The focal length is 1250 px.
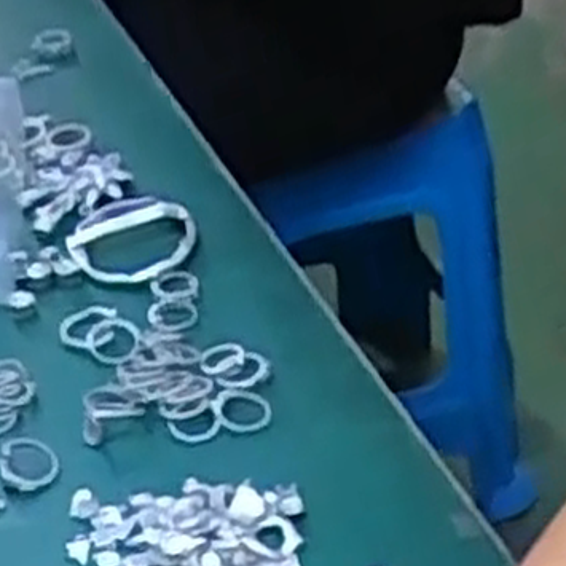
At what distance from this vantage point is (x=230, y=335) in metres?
0.524

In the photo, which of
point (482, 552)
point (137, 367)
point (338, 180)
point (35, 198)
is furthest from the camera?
point (338, 180)

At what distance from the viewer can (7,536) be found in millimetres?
447

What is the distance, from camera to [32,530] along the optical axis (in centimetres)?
44.9

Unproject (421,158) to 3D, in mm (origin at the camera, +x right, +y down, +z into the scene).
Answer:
(117, -105, 1111)

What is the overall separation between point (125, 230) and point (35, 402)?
0.357ft

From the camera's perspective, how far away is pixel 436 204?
113.9 centimetres

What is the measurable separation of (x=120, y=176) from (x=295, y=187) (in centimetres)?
47.8

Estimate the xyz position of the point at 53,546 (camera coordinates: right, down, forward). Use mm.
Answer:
(-82, 95, 440)

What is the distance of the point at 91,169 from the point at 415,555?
0.914 ft

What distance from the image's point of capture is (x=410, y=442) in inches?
18.98

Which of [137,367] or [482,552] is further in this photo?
[137,367]

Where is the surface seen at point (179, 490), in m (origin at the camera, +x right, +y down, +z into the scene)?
(-0.038, 0.076, 0.455)

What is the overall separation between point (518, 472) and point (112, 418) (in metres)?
0.916

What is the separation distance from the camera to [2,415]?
19.57 inches

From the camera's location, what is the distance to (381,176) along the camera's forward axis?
1094 millimetres

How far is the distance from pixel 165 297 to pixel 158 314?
1.4 centimetres

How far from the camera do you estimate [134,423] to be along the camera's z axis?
0.486 meters

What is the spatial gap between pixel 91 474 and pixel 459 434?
2.744 feet

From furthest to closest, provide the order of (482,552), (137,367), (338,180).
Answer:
(338,180) → (137,367) → (482,552)

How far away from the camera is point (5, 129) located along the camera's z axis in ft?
2.154

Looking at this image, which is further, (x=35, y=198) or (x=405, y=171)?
(x=405, y=171)
